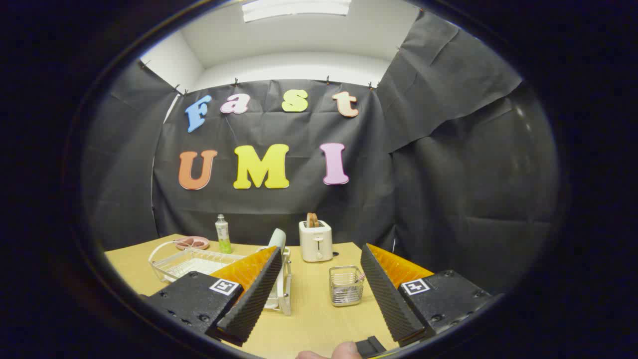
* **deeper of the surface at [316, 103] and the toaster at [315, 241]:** surface at [316, 103]
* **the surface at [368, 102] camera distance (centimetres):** 113.0
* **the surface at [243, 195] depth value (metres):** 0.883
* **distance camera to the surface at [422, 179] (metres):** 0.733
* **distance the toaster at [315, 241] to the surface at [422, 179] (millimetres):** 635
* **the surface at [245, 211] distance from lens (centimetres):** 86.9
